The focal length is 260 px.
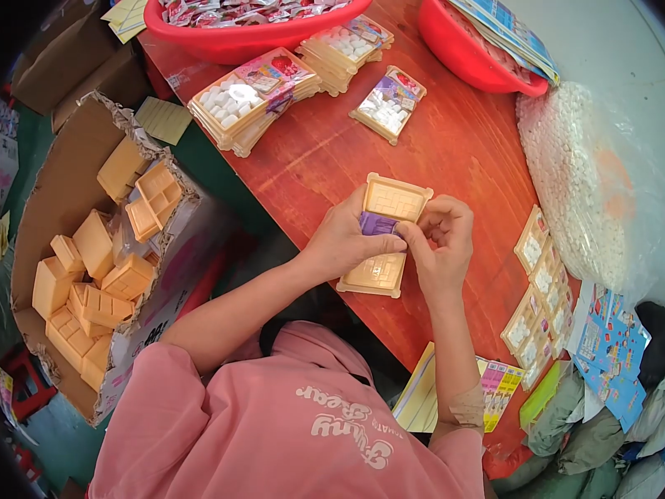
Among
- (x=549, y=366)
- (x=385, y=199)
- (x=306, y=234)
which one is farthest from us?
(x=549, y=366)

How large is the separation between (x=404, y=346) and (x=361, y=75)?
16.65 inches

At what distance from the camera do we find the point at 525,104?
377mm

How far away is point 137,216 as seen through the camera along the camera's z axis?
1.239ft

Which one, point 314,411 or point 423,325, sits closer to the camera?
point 314,411

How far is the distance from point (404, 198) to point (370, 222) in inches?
1.82

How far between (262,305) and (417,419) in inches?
13.12

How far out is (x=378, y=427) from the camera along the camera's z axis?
0.23m

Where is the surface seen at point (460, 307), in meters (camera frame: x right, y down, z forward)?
(0.150, 0.068, 0.268)

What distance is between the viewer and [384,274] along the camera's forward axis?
29.8 centimetres

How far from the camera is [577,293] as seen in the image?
49.5 cm

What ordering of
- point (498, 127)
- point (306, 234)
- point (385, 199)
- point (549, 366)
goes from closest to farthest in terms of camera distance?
point (385, 199) → point (306, 234) → point (498, 127) → point (549, 366)

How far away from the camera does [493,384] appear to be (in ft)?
1.28

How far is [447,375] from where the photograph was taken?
0.899 feet

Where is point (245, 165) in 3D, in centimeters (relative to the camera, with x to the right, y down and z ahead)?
(-11.1, -10.7, 29.6)

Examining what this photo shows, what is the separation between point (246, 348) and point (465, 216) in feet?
1.04

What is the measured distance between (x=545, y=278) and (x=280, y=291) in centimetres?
54.1

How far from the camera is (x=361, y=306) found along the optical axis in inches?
13.04

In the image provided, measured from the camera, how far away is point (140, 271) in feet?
1.31

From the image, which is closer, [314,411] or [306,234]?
[314,411]

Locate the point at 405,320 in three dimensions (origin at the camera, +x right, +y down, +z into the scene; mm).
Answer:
(105, 102, 346)

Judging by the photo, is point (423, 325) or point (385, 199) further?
point (423, 325)

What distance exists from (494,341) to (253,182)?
48.7cm
